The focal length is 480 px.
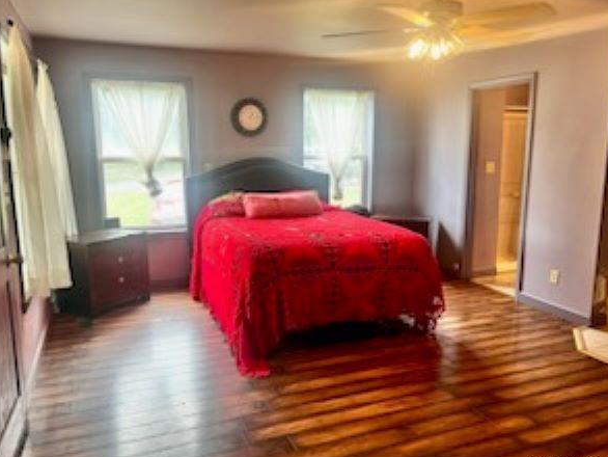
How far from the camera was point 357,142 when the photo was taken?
5.74m

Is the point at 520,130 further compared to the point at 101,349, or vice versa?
the point at 520,130

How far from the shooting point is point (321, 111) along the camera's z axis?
18.1 ft

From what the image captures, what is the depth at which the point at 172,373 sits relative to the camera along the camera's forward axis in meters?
3.11

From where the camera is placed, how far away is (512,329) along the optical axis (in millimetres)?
3887

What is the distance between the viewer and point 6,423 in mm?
2116

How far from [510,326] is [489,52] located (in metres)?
2.67

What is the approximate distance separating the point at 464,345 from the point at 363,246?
1046 millimetres

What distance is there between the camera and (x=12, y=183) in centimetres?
283

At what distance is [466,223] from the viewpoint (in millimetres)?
5262

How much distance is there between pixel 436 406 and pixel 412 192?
370 centimetres

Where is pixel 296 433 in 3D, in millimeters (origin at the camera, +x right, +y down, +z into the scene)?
(-40, 1049, 2448)

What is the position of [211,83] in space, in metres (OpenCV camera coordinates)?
(-0.97, -1.51, 5.00)

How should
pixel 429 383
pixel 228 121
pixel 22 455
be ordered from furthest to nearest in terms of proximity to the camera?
pixel 228 121 > pixel 429 383 > pixel 22 455

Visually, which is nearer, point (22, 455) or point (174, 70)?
point (22, 455)

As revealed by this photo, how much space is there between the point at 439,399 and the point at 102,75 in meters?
4.09

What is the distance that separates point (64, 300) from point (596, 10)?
4.75 m

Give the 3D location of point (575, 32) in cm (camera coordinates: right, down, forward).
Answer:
(220, -159, 391)

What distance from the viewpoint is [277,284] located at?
330 cm

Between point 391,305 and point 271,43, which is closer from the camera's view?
point 391,305

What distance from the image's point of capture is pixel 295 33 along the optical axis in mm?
4156

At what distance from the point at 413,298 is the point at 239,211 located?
6.18ft

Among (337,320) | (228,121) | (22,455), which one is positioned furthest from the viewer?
(228,121)
